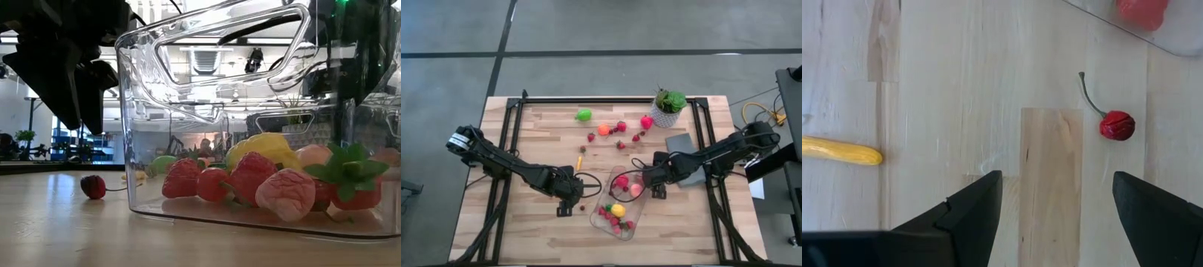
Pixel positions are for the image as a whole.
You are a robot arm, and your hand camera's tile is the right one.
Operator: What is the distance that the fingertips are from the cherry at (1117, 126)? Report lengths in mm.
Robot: Approximately 69 millimetres.
